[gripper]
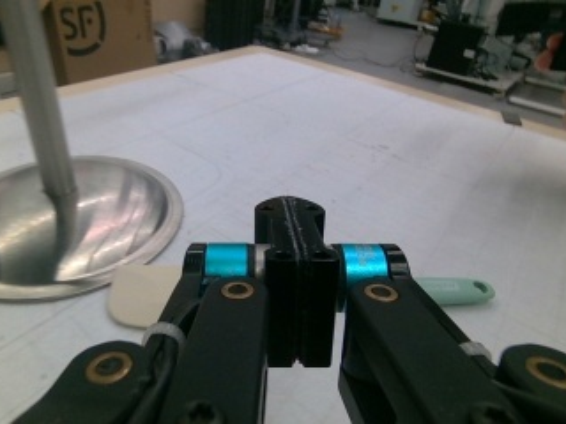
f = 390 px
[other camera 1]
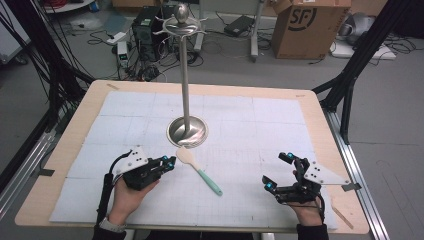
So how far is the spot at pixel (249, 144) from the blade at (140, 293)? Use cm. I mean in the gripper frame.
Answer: 19.9cm.
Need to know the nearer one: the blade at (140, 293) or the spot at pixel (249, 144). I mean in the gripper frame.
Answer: The blade at (140, 293).
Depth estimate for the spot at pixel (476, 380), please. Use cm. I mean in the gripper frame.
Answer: 5.2cm.
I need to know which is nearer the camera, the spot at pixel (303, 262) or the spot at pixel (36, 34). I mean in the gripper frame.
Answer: The spot at pixel (303, 262).
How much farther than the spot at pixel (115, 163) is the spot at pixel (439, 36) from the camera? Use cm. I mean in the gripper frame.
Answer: 265.4cm.
